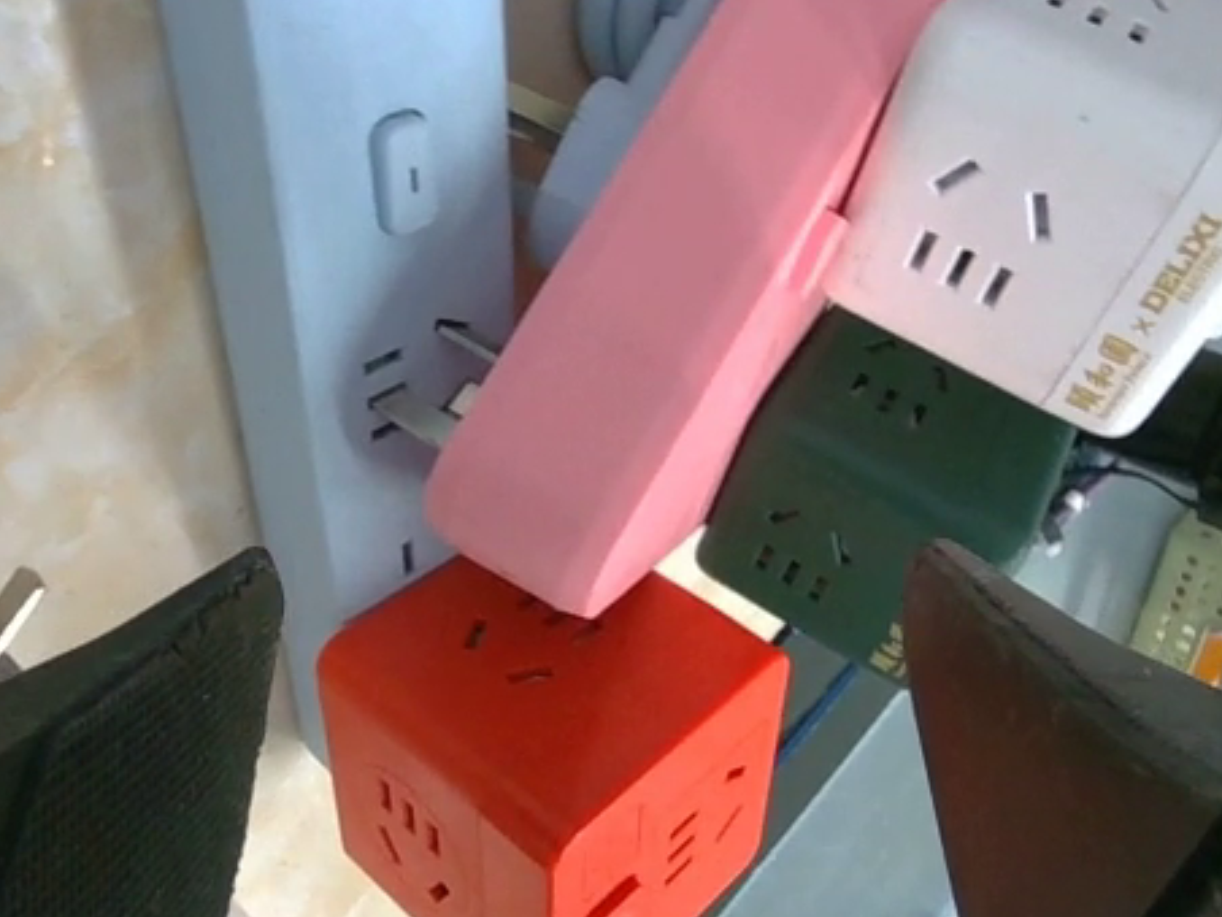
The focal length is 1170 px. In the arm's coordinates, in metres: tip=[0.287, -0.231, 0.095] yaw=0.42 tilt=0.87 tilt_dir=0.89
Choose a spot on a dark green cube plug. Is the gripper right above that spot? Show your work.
Dark green cube plug: pixel (901, 458)
Going straight down, the gripper lands at: (331, 418)
Offset right in the picture ≈ 0.076 m
Offset up in the picture ≈ -0.016 m
Picture right, in the arm's axes = (cos(yaw), sin(yaw)) = (cos(0.42), sin(0.42)) = (0.913, 0.408)
Picture up, in the arm's axes = (-sin(yaw), cos(yaw)) = (-0.408, 0.913)
Move = offset right · picture right + offset up · picture up = 0.076 · (0.913, 0.408) + (-0.016) · (-0.408, 0.913) = (0.076, 0.016) m
Target = tip + move = (0.287, -0.231) + (0.076, 0.016) = (0.363, -0.215) m
Length of the move = √(0.076² + 0.016²) = 0.078 m
Lined up (within 0.02 m)? 0.078 ≥ 0.02, so no
